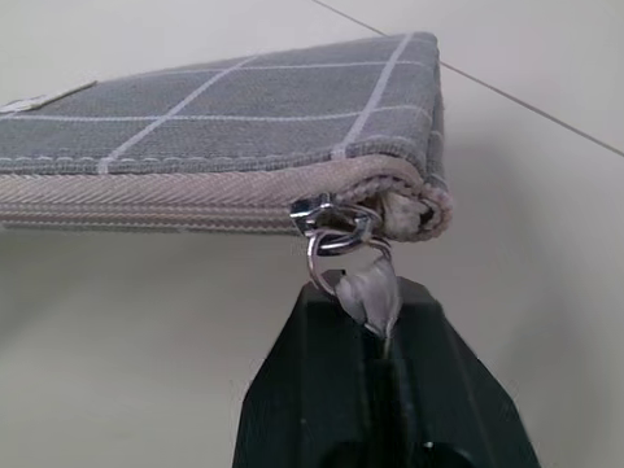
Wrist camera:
What's the z-distance of pixel (305, 97) from the camera?

~119 mm

Looking at this photo, what's the depth of the grey zipper pull strap?

~73 mm

Has pixel (225, 210) got more than 200 mm of space between it and the camera?

No

